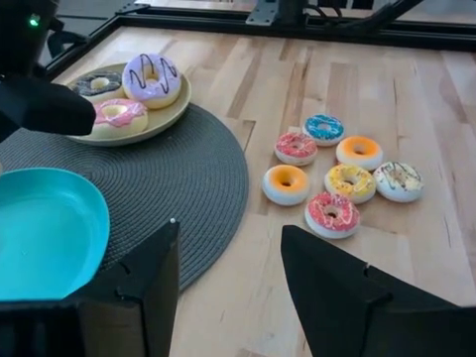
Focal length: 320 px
1. Want the red donut at 332,213 closer to the image centre? Push it from which side, left or right?
right
2. If an object sitting exactly at the photo's centre swapped places with the red donut at 332,213, which way would that object move, left or right?
right
